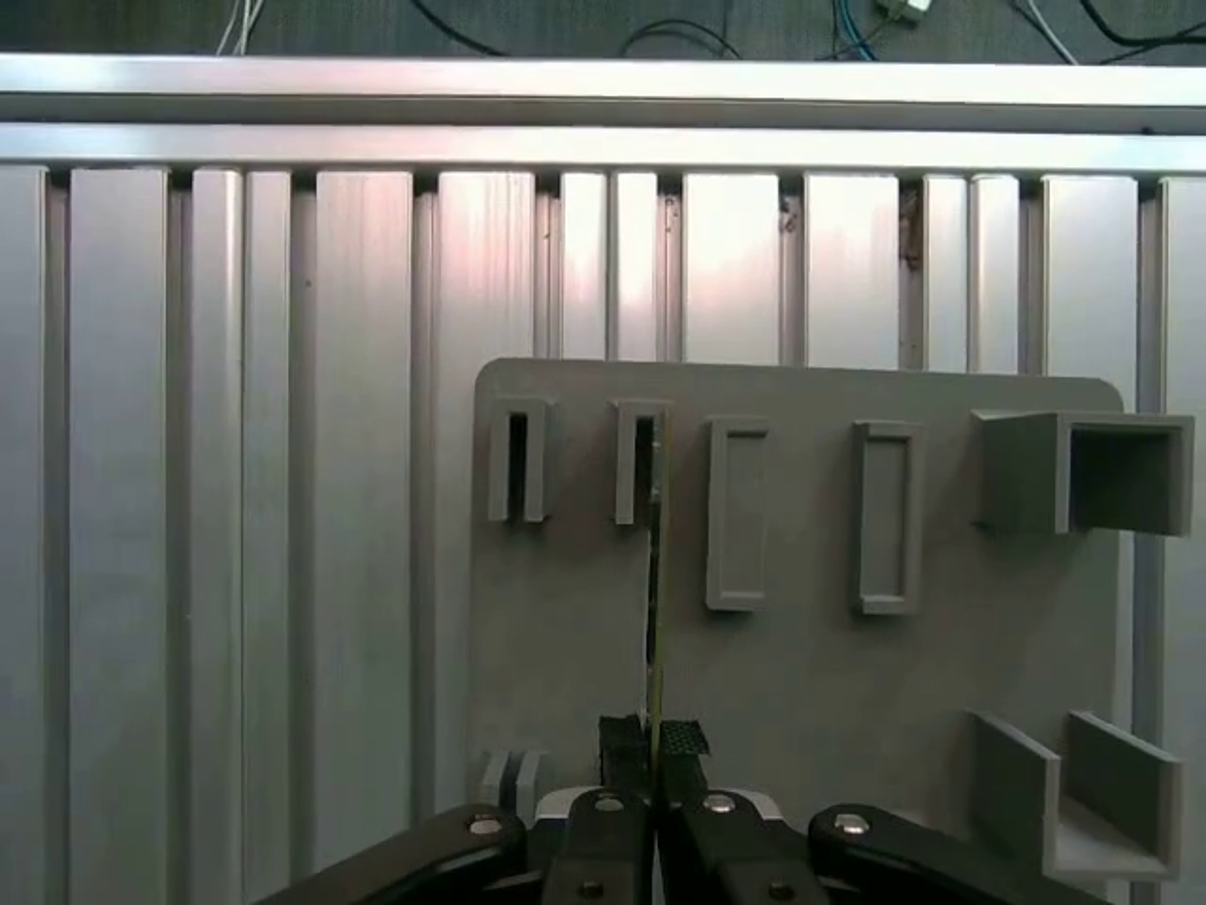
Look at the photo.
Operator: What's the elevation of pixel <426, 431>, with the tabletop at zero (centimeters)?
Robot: 0.0 centimeters.
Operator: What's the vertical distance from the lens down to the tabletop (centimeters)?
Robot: 24.2 centimeters.
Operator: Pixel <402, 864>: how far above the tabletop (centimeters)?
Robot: 14.9 centimeters.
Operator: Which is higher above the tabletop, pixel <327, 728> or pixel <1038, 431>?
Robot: Pixel <1038, 431>.
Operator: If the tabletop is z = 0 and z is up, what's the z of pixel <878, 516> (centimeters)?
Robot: 1.7 centimeters.
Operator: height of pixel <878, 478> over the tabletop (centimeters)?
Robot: 1.8 centimeters.
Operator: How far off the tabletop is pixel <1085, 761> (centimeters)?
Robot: 1.8 centimeters.
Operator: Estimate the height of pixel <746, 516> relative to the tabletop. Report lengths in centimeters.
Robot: 1.6 centimeters.
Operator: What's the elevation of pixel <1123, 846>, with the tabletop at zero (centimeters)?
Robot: 4.0 centimeters.
